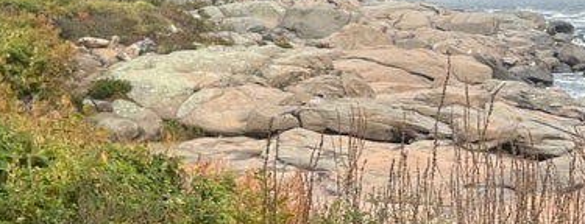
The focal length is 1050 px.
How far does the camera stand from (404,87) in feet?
78.7

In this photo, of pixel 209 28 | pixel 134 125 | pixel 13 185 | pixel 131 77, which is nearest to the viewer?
pixel 13 185

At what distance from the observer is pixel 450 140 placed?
1699 centimetres

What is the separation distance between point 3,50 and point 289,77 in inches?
274

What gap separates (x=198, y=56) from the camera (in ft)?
73.2

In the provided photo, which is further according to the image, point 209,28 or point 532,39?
point 532,39

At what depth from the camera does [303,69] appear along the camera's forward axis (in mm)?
22714

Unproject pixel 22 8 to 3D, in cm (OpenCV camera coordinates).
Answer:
(-781, -300, 3057)

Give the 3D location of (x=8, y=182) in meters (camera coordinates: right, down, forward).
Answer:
(-1.61, 0.40, 5.95)

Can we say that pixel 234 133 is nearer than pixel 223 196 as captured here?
No

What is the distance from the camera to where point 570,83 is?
39.7 meters

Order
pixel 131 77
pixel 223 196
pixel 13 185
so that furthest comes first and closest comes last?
pixel 131 77 > pixel 223 196 > pixel 13 185

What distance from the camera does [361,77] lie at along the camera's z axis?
23.8 meters

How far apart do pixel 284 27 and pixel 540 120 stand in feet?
95.2

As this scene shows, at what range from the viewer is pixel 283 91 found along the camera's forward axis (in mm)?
20962

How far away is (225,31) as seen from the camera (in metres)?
39.5

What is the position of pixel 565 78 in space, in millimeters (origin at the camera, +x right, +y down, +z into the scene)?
(10992, -1352, 41961)

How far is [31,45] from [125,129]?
2.57 metres

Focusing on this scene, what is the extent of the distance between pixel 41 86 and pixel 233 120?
3296 millimetres

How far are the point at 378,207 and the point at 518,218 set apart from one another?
1116 millimetres

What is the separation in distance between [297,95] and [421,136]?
346 cm

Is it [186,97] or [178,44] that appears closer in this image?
[186,97]

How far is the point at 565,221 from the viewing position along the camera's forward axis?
16.6 ft
